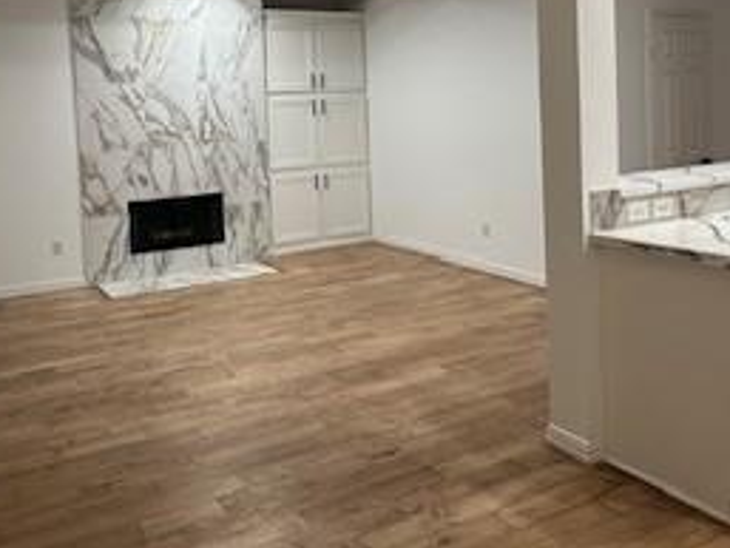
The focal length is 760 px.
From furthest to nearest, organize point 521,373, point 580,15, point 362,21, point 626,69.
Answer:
point 362,21 → point 626,69 → point 521,373 → point 580,15

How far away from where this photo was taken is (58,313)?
5711mm

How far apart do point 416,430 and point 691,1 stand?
14.5ft

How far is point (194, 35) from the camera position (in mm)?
6464

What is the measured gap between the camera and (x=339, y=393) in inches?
161

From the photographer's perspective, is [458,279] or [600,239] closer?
[600,239]

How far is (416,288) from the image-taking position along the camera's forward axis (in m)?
6.11

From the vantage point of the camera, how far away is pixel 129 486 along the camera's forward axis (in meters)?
3.20

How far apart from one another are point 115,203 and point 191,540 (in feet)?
13.9

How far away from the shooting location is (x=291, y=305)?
226 inches

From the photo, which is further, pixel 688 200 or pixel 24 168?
pixel 24 168

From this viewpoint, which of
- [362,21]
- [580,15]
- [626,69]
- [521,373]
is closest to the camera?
[580,15]

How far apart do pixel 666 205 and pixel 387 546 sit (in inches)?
68.7

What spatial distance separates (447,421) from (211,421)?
112 cm

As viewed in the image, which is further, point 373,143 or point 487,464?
point 373,143

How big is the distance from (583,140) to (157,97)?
4497 mm

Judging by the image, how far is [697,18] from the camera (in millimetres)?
6048

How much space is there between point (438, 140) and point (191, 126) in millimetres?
2237

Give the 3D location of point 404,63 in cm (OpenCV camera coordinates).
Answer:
(37, -204, 710)

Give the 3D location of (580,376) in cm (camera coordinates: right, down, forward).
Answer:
(86, 38, 325)

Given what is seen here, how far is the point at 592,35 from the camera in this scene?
2.90 meters

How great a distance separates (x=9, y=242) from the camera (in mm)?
6153

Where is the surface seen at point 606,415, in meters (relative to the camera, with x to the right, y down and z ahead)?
(0.94, 0.53, 3.23)
